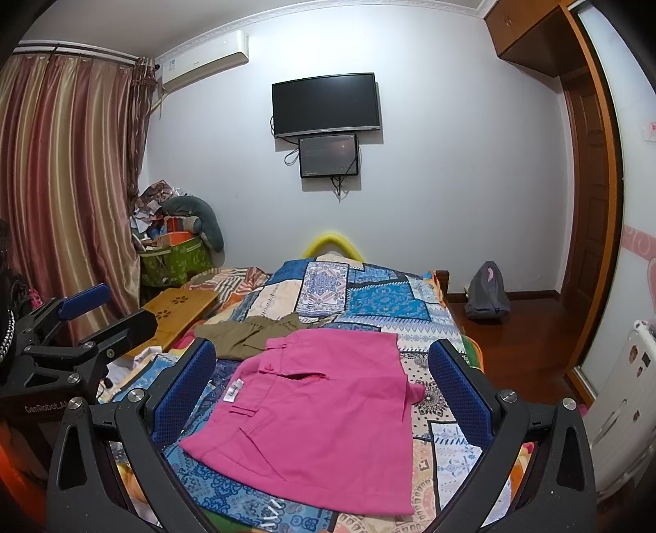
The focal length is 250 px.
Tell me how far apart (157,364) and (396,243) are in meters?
1.628

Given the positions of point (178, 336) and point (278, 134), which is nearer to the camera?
point (178, 336)

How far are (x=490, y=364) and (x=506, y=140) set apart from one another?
61.43 inches

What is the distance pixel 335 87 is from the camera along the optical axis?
136.5 centimetres

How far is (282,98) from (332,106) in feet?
1.177

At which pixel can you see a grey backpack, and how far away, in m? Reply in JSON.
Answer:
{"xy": [487, 291], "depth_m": 1.448}

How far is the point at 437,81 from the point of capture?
126.8 cm

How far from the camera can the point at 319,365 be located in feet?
1.595

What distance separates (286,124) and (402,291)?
137.5cm

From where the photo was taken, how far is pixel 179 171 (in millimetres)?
1821

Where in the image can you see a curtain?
[61,184]

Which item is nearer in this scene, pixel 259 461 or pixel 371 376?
pixel 259 461

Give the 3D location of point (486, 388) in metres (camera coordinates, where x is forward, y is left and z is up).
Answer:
(0.070, -0.060, -0.042)

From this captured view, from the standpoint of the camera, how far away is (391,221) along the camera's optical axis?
1702 mm

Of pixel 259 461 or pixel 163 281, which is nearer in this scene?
pixel 259 461

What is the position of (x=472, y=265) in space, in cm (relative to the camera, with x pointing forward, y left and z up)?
(169.6, -115.7, 4.9)

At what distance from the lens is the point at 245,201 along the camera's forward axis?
1.823 meters

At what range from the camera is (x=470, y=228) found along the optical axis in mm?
1604

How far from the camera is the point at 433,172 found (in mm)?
1524
